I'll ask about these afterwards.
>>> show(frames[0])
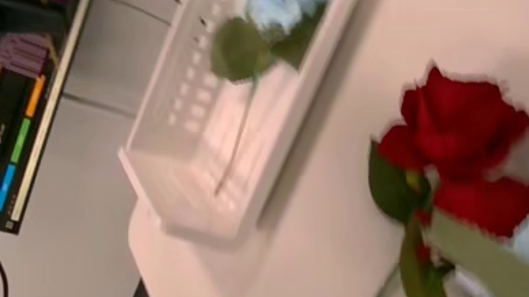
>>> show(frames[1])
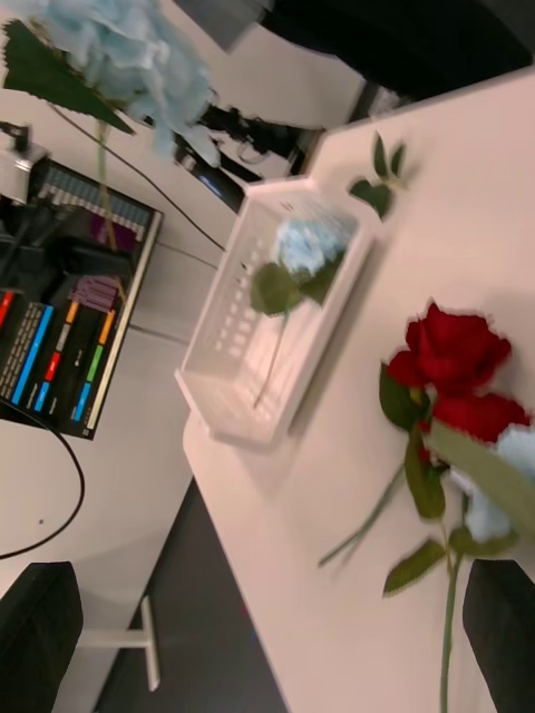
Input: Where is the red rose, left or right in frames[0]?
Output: right
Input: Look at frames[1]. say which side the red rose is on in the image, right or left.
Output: right
